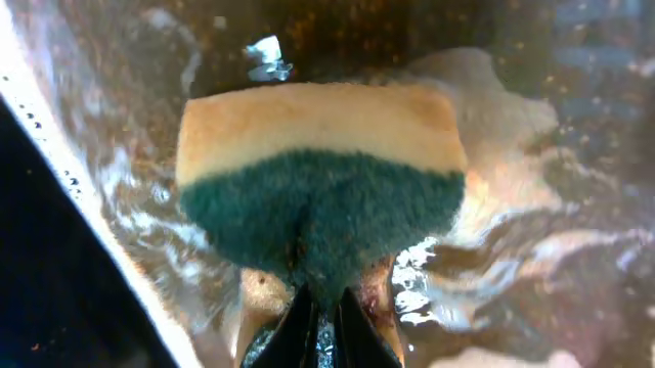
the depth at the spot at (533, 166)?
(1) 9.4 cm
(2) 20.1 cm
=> (1)
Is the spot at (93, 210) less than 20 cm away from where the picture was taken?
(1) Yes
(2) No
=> (1)
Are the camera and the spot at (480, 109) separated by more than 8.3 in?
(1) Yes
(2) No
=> (2)
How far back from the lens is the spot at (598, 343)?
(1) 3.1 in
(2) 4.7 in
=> (2)
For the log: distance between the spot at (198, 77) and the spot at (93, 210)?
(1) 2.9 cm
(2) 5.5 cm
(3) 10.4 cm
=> (2)
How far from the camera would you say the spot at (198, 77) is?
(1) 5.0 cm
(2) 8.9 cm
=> (2)
